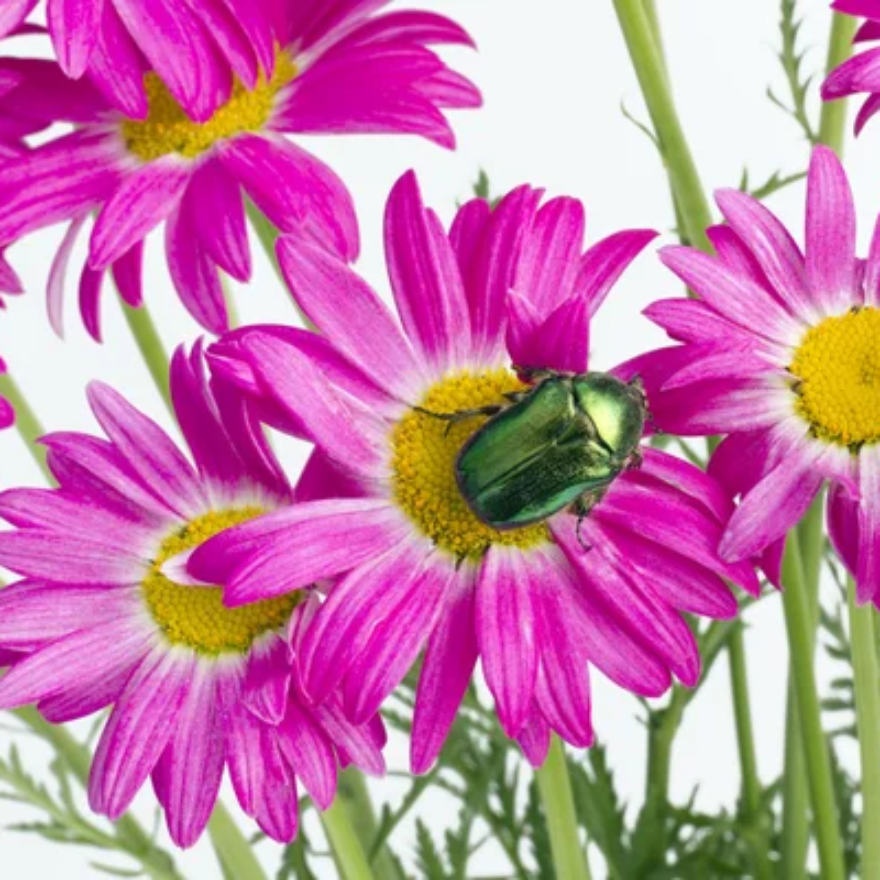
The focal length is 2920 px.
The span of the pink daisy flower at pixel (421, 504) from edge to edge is 4.9 centimetres.
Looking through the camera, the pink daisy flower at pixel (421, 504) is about 25.0 centimetres away.
